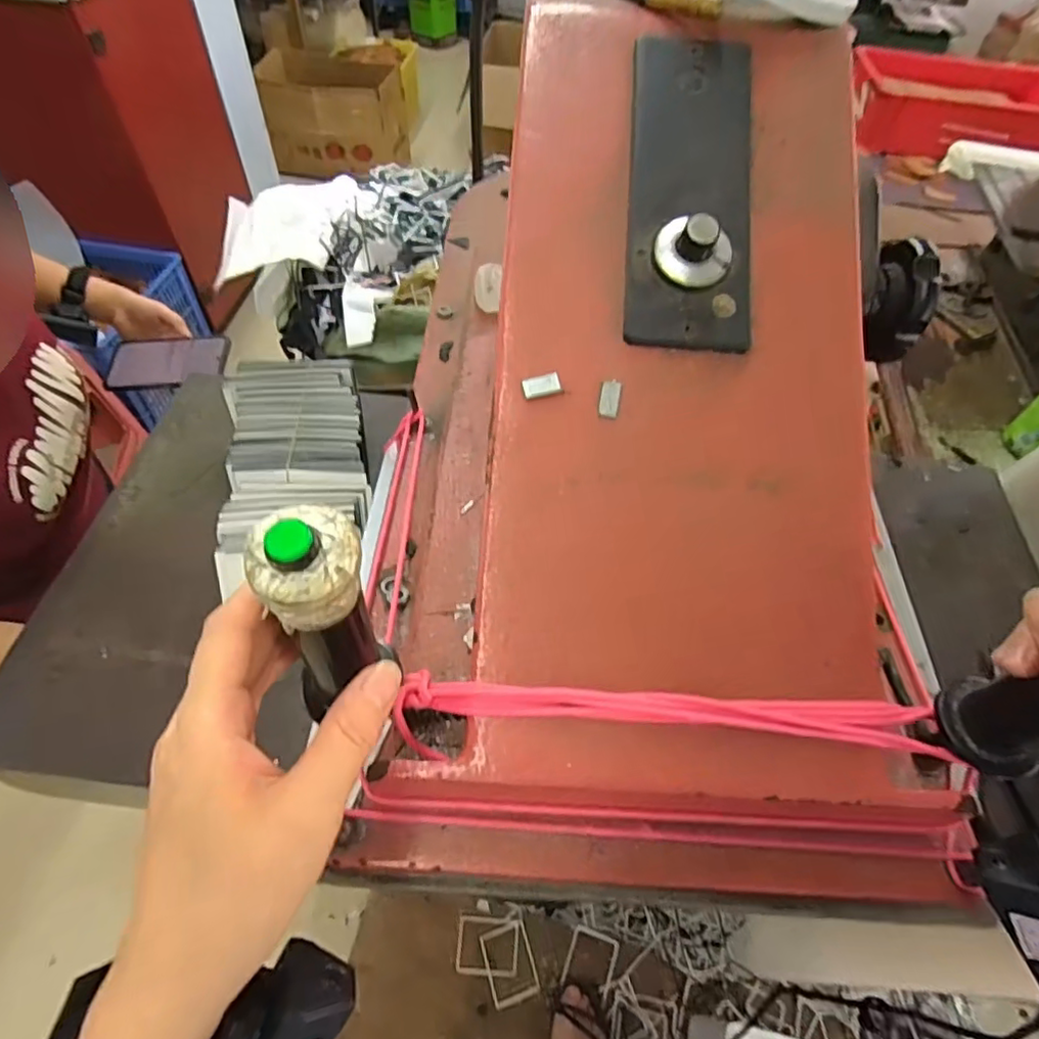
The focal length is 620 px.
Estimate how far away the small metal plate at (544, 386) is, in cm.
33.1
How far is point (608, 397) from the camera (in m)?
0.330
